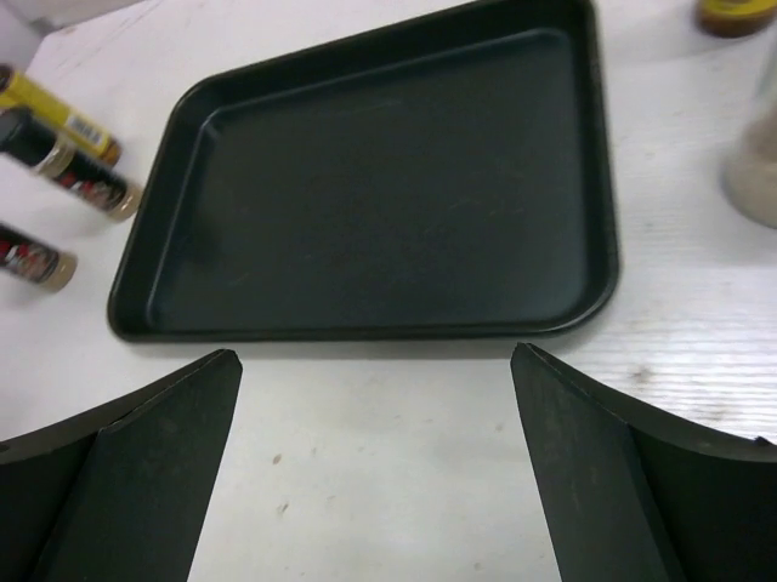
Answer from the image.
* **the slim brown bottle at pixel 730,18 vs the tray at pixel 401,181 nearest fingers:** The tray
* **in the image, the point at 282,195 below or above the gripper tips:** Above
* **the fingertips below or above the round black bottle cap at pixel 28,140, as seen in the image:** Below
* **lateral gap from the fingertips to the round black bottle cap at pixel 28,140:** Left: 10.0 inches
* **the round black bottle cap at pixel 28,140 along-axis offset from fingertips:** 8.8 inches
